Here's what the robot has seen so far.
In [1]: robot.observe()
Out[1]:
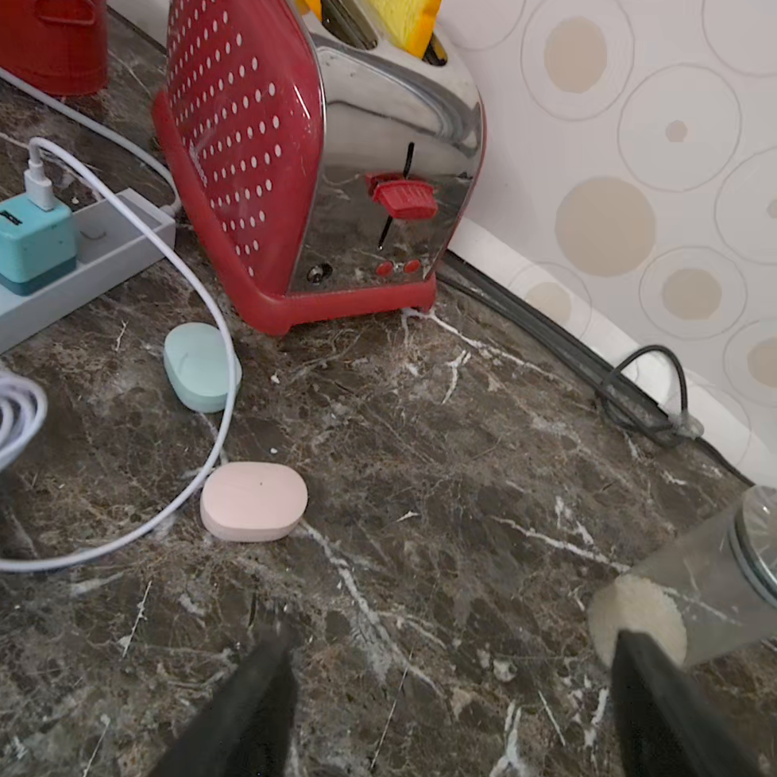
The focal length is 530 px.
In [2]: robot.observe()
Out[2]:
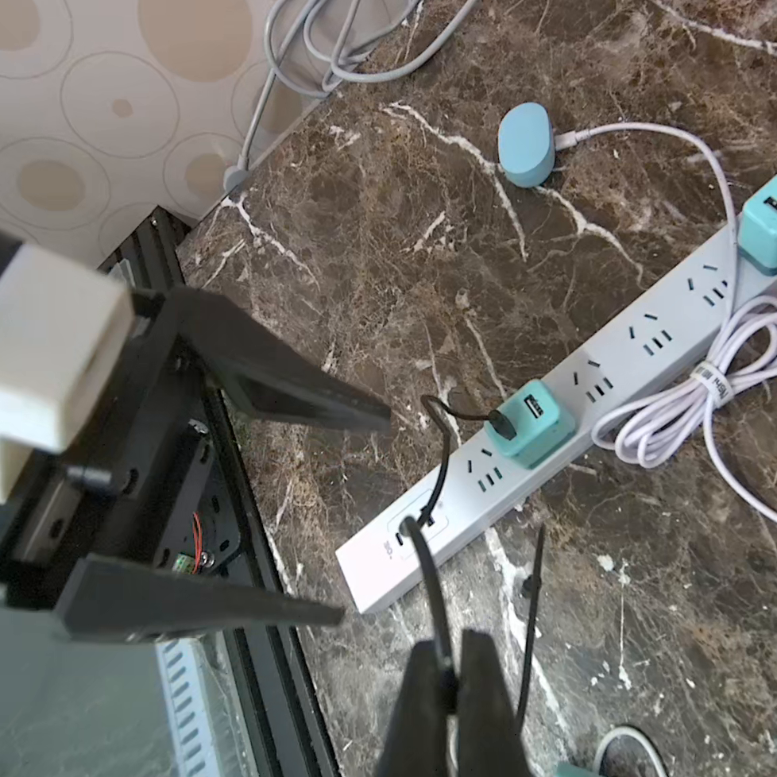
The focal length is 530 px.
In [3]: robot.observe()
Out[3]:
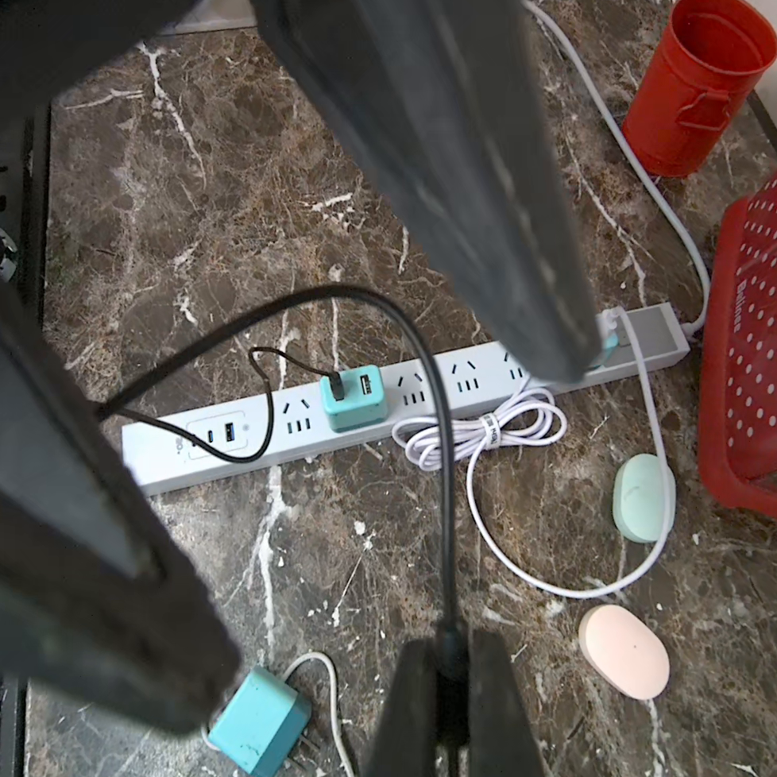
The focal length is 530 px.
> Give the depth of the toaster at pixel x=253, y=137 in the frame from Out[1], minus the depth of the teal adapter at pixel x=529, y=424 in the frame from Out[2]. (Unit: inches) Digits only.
2.4
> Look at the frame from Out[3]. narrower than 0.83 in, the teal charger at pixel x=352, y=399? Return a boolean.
false
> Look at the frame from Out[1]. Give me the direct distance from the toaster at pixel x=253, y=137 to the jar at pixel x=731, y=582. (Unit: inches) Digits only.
14.8
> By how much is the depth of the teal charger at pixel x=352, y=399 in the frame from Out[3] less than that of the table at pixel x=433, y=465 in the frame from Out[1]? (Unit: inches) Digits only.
2.8
